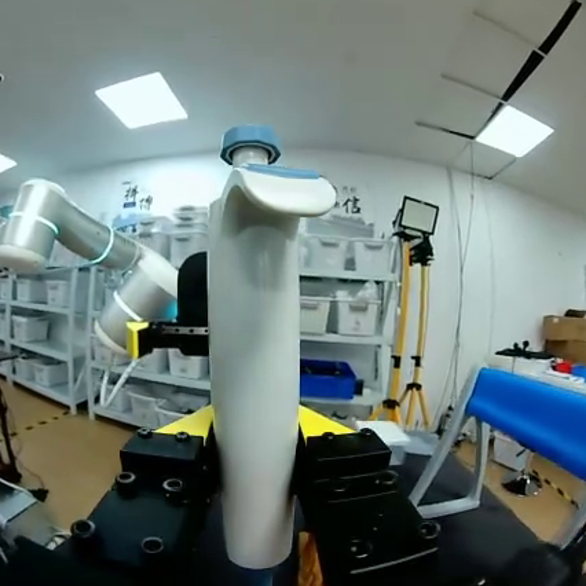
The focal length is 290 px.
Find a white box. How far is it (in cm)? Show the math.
Position in the image: (314, 307)
Edges: (315, 297), (315, 333)
Size in pixels = 333 - 297 = 36 px
Actual size ≈ 22.9 cm
Depth = focal length · actual size / size in pixels = 290 · 22.9 / 36 = 184.5 cm
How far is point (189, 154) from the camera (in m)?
2.637
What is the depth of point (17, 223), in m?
0.406
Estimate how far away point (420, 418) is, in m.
2.116
